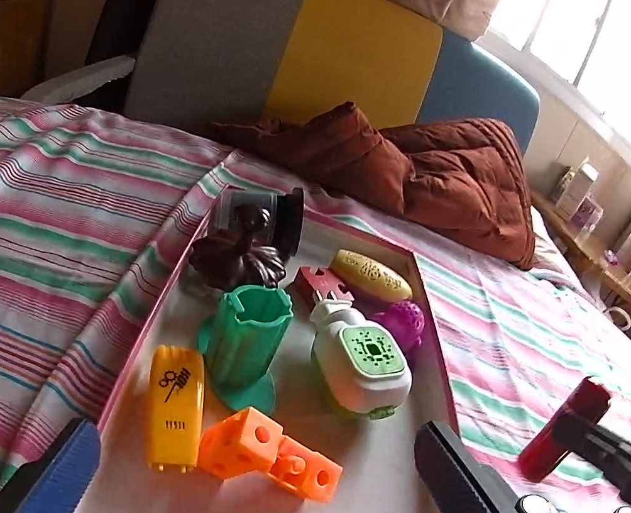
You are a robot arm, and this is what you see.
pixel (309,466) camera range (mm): 155
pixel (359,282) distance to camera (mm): 307
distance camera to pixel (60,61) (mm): 1058
